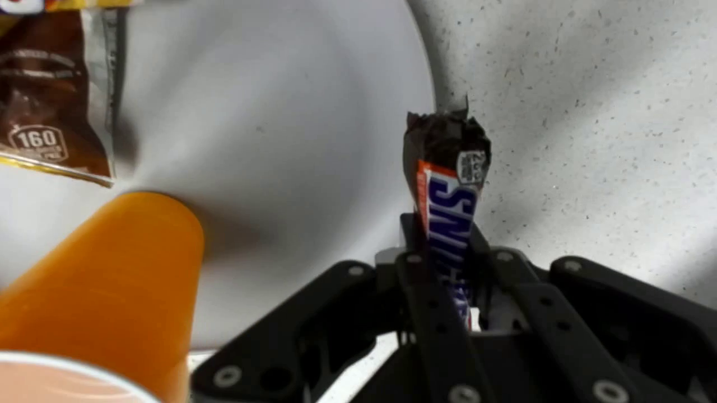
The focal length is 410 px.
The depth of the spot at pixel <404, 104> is 8.2in.
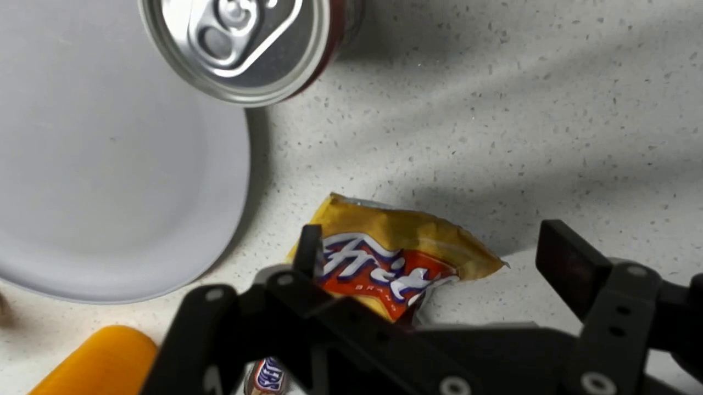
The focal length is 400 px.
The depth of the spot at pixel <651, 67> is 7.9in.
